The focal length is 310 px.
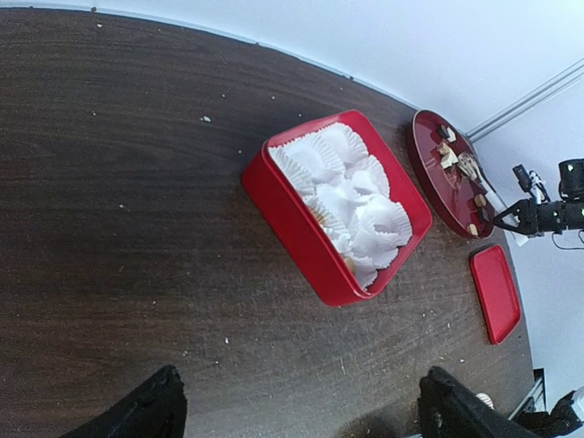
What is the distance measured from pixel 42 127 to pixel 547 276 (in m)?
0.999

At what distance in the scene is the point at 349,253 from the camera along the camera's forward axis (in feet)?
1.103

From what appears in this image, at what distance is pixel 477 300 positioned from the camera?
1.626 ft

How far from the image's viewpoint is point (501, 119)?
0.717 meters

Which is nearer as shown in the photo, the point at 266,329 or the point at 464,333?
the point at 266,329

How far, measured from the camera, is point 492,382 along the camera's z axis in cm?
44.6

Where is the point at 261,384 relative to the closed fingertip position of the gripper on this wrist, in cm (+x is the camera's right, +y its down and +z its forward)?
(-3.6, 8.9, 16.1)

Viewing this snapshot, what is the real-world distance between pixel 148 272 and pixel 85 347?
84mm

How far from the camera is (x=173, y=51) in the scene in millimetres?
332

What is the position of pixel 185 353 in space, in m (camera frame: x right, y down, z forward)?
(-0.095, 0.105, 0.231)

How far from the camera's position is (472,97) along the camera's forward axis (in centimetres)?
64.8

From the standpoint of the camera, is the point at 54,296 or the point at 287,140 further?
the point at 287,140

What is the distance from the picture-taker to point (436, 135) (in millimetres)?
626

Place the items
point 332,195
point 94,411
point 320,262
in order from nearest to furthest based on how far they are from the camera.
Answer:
point 94,411 < point 320,262 < point 332,195

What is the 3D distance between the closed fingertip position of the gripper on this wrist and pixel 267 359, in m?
0.189

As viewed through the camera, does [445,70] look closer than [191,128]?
No

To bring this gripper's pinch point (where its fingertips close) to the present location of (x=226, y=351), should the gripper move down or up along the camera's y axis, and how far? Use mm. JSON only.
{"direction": "down", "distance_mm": 55}

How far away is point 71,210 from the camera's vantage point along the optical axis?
0.216 meters

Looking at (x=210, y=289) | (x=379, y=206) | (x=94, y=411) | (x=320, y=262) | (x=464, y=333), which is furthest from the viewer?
(x=464, y=333)

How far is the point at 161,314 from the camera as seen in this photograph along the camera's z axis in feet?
0.762

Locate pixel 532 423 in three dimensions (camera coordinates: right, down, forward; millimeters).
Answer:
(486, 408, 423)

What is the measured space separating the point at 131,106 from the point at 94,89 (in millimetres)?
50

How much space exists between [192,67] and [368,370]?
0.423m

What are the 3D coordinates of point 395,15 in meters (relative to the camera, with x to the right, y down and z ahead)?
(0.164, -0.364, 0.424)

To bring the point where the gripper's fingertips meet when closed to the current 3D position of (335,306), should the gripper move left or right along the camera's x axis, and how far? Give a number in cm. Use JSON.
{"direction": "right", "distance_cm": 3.8}

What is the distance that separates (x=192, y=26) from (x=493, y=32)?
1.858 ft

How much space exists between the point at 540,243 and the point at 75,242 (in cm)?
91.9
